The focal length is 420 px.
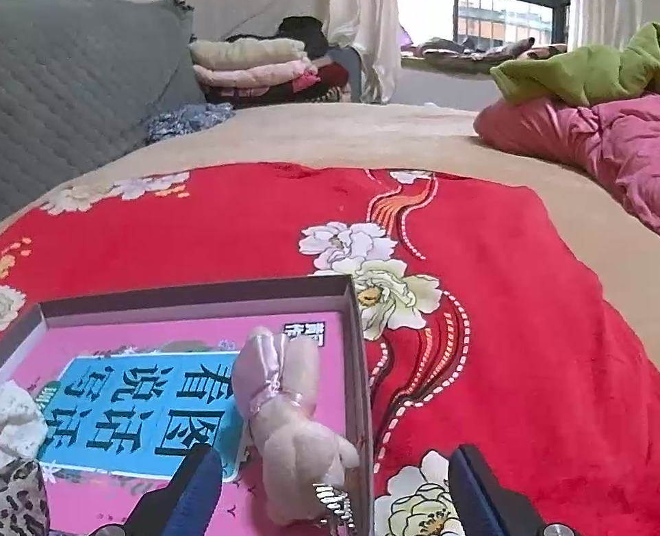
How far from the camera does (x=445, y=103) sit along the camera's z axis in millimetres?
2597

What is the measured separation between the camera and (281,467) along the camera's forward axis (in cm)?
15.3

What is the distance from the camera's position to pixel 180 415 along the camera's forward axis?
0.237m

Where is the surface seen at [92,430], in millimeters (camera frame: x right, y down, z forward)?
(-153, 97, 223)

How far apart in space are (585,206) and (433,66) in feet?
7.632

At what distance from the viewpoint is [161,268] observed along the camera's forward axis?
0.424 m

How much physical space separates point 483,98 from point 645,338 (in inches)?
104.62

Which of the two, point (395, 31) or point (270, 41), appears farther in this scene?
point (395, 31)

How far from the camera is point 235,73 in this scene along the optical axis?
1.721 metres

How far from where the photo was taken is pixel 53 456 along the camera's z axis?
202 mm

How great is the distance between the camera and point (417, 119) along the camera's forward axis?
4.252 ft

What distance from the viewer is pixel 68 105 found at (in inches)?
35.88

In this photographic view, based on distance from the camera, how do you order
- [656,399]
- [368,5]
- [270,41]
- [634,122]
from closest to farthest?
[656,399], [634,122], [270,41], [368,5]

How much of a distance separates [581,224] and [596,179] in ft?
1.005

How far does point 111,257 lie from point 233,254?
15.8 centimetres

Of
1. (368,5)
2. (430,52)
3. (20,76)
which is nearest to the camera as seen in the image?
(20,76)

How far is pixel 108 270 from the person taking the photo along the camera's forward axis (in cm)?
42.7

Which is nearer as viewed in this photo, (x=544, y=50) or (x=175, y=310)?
(x=175, y=310)

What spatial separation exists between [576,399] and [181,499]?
0.822 ft

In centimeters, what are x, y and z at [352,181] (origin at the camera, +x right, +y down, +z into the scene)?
(3.1, -12.3, 59.1)

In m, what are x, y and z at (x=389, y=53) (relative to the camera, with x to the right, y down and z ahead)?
(0.352, -1.334, 2.351)

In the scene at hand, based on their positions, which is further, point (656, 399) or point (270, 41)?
point (270, 41)

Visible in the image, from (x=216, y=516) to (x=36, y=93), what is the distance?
1.071 metres
